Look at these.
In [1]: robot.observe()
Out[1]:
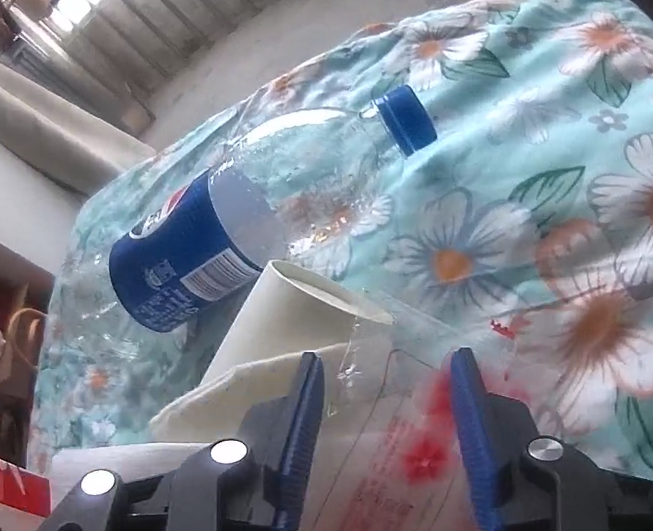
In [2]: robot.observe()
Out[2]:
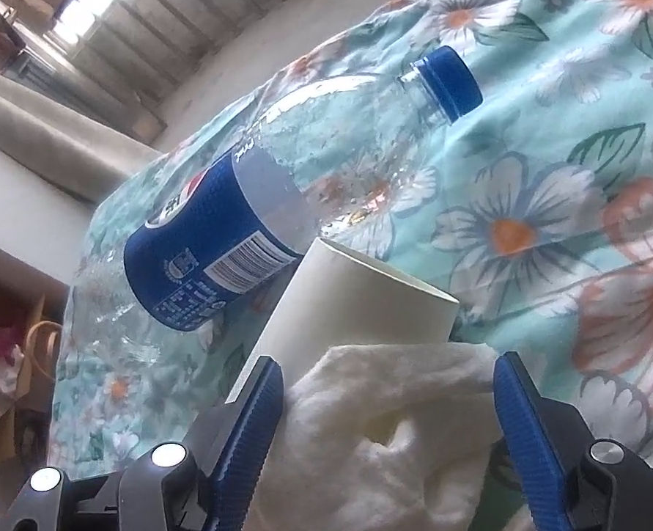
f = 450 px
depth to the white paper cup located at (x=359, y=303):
0.14 m.
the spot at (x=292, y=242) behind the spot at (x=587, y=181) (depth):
0.05 m.
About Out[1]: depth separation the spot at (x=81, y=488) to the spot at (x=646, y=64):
0.09 m.
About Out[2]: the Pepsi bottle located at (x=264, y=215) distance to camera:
0.18 m.
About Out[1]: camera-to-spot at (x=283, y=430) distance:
0.09 m.
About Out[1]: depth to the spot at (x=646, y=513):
0.06 m.
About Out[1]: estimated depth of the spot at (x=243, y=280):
0.21 m.
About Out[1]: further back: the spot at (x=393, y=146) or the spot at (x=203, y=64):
The spot at (x=203, y=64).
